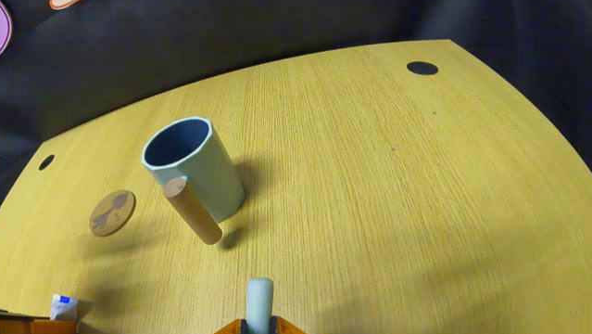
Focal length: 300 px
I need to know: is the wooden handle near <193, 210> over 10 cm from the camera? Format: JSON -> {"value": true}
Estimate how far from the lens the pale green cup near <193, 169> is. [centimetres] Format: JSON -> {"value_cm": 25.3}
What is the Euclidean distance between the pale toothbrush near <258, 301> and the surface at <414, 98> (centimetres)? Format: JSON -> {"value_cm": 37.1}
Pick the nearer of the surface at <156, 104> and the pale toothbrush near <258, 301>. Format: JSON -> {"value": "pale toothbrush near <258, 301>"}
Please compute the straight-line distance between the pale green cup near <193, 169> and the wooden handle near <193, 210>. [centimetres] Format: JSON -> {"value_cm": 4.5}
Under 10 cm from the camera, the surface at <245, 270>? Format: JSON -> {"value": false}
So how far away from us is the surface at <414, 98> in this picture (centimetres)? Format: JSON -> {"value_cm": 39.2}
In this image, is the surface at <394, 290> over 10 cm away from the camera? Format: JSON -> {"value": true}
